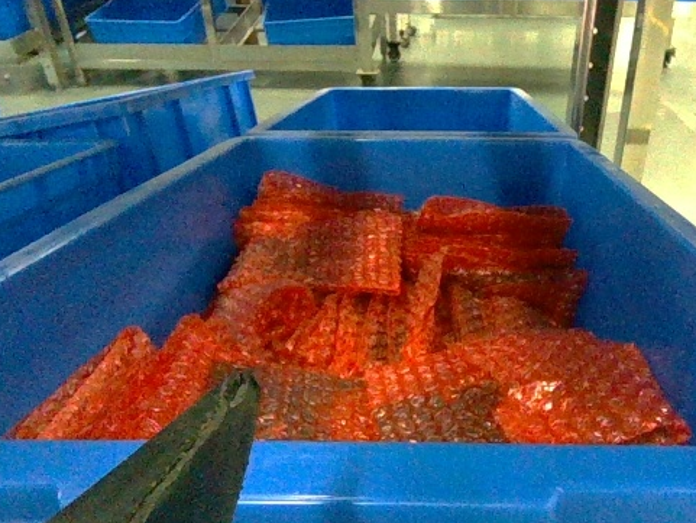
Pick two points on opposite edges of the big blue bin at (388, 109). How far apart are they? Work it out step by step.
Actual span ≈ 34.9 cm
Opposite edges: (293, 109), (547, 111)
Span in the image = √((547 − 293)² + (111 − 109)²) = 254 px
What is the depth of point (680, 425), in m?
0.278
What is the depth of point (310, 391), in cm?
30.5
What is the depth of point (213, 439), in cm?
8.1
